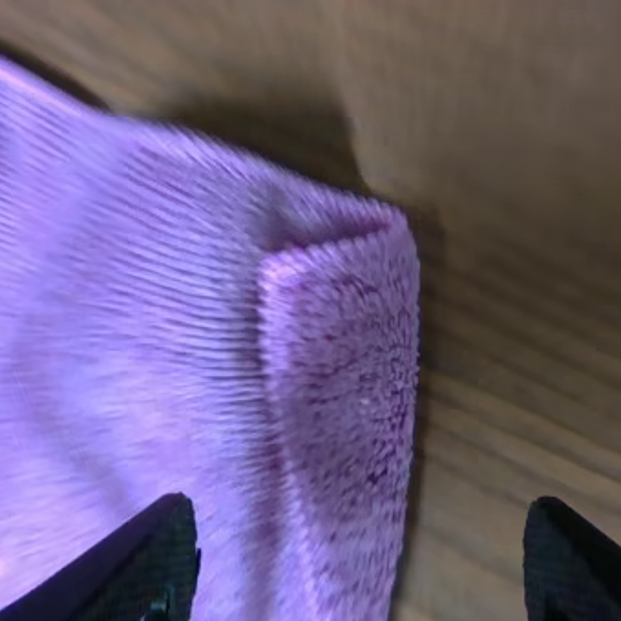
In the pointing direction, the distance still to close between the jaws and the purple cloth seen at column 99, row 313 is 5cm.
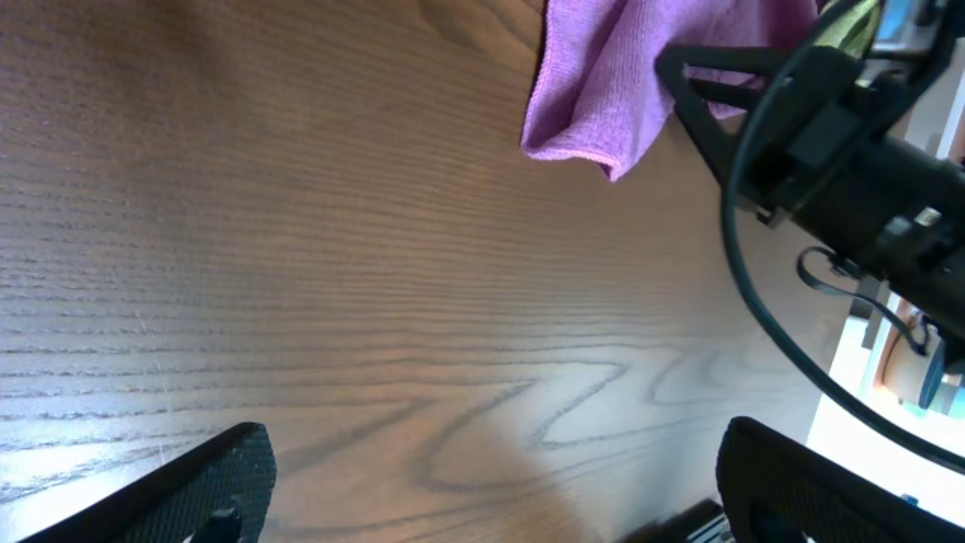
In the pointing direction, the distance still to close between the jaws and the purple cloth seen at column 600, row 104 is 21cm.
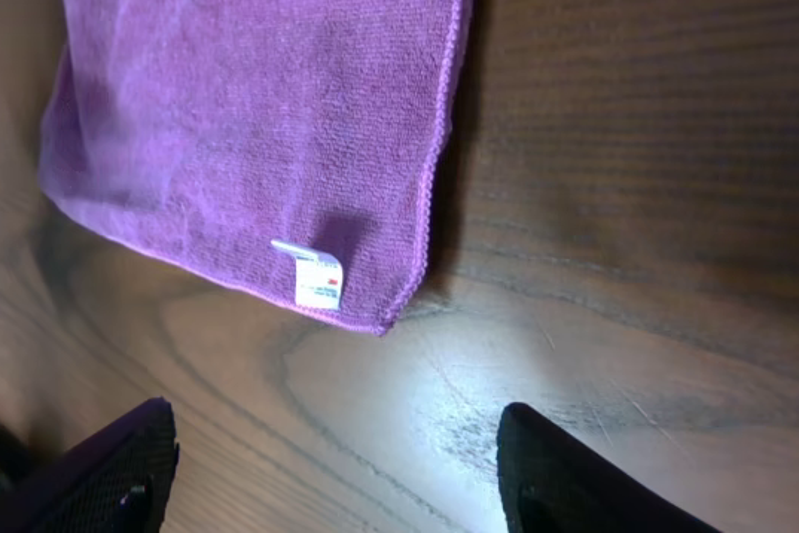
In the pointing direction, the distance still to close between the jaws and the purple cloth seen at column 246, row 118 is 16cm.
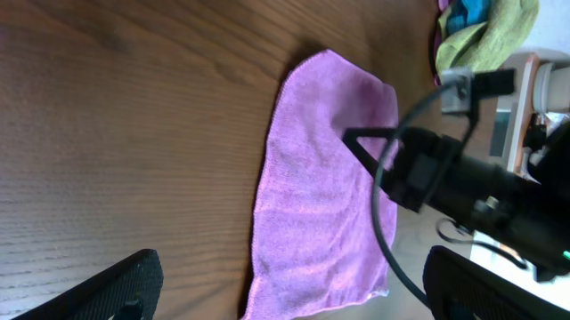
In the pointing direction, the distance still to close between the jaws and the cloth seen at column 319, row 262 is 19cm.
